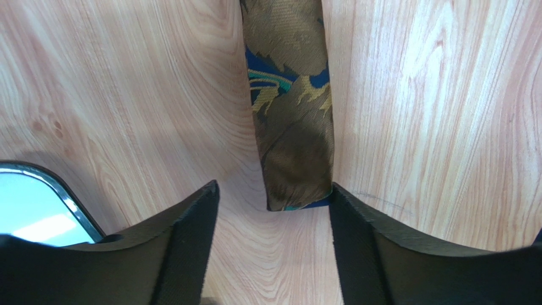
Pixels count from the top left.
camera depth of the point at (x=346, y=183)	156 mm
Distance (the point at (x=170, y=65), the point at (x=83, y=114))	57 mm
3D dist the point at (x=314, y=36) to the point at (x=144, y=120)	95 mm
the point at (x=83, y=114) observed depth	141 mm
distance camera to the point at (x=123, y=29)	120 mm
the point at (x=314, y=36) camera range	103 mm
the point at (x=244, y=28) depth (from camera)	108 mm
range to the point at (x=170, y=65)	127 mm
